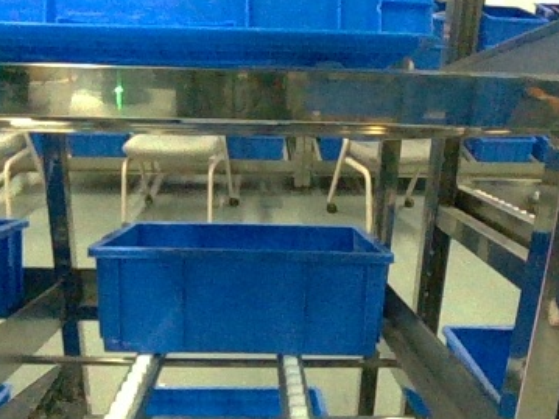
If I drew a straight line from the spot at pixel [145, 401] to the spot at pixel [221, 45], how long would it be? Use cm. Best guess: 56.1 cm.
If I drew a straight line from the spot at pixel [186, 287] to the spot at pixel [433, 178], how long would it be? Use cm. Best guess: 52.2 cm.
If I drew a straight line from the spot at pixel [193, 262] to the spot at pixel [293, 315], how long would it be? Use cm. Best guess: 17.8 cm.
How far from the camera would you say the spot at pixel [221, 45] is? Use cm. 46.0 cm or so.
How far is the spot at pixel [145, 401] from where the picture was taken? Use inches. That's 33.3 in.
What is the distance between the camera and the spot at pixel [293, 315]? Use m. Roughly 0.987 m from the viewpoint.
